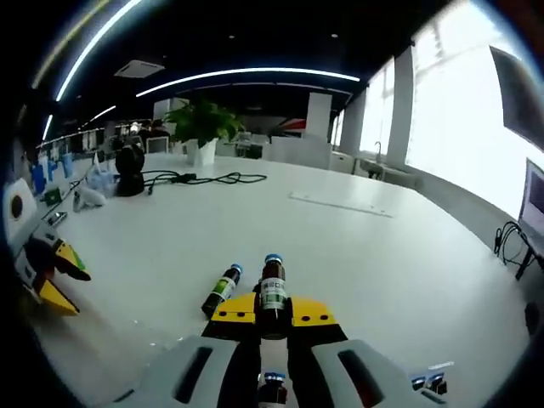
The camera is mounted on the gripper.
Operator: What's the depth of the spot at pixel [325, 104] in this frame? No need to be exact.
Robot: about 488 centimeters
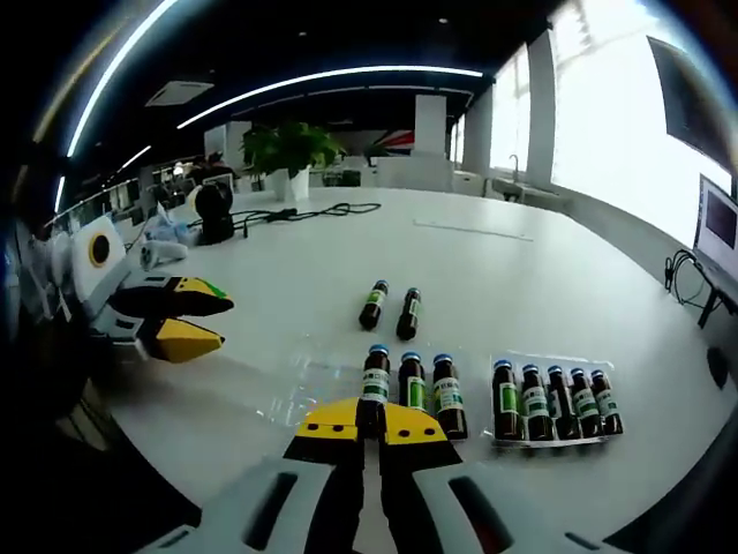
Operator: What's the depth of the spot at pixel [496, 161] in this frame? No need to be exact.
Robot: about 320 centimeters
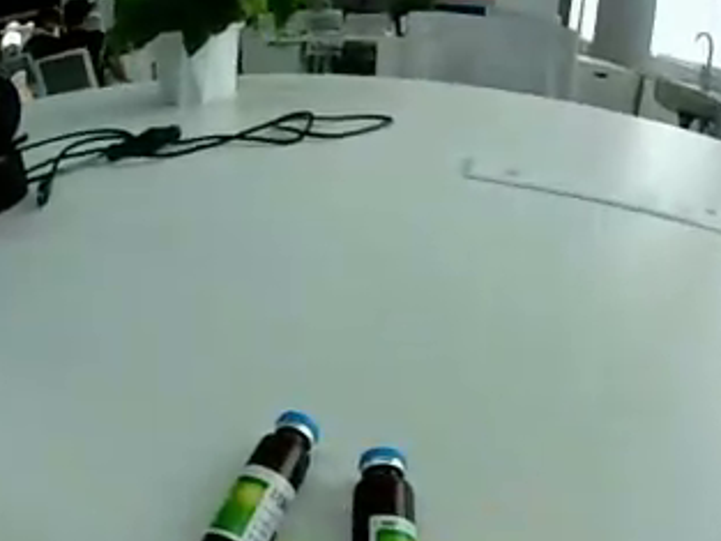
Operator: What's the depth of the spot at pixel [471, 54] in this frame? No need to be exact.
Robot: about 130 centimeters
